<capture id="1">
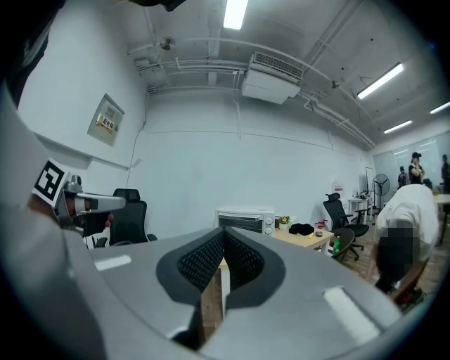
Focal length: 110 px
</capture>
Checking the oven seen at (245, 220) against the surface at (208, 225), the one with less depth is the oven seen at (245, 220).
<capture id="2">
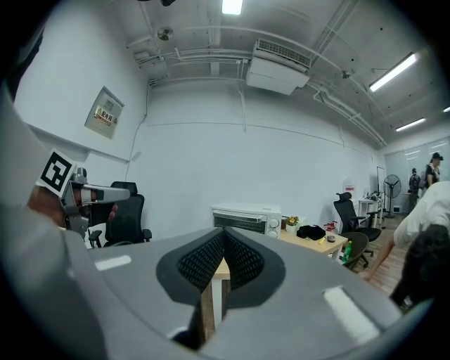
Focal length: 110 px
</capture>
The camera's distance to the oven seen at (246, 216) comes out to 0.54 m.
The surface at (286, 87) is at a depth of 1.34 m.
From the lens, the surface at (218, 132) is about 1.55 m away.
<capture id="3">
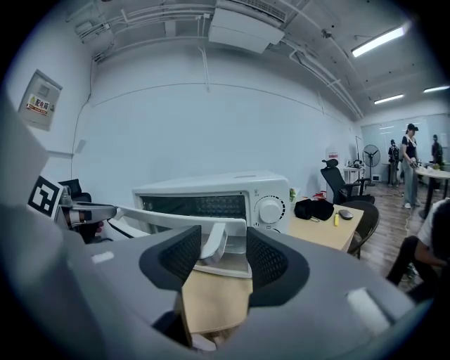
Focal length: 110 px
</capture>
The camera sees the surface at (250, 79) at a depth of 1.20 m.
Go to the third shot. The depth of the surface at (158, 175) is 0.99 m.
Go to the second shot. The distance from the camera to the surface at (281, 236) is 0.72 m.
